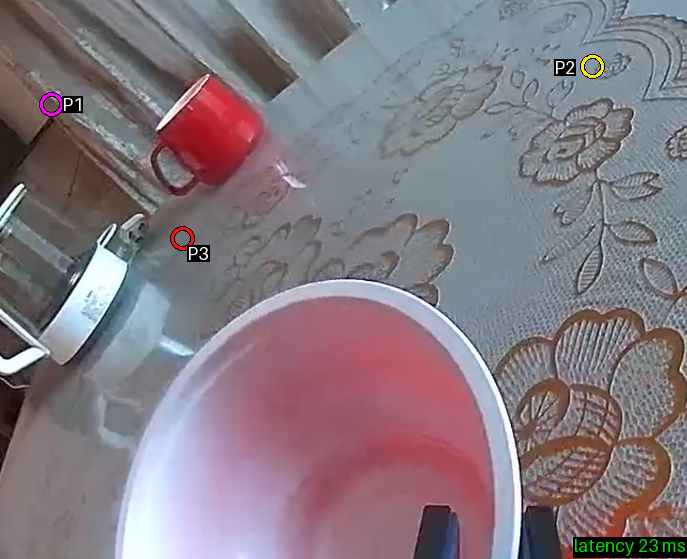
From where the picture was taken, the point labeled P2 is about 30.3 cm away.
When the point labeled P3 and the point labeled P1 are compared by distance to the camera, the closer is the point labeled P3.
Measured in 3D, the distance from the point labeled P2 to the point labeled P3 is 42.9 cm.
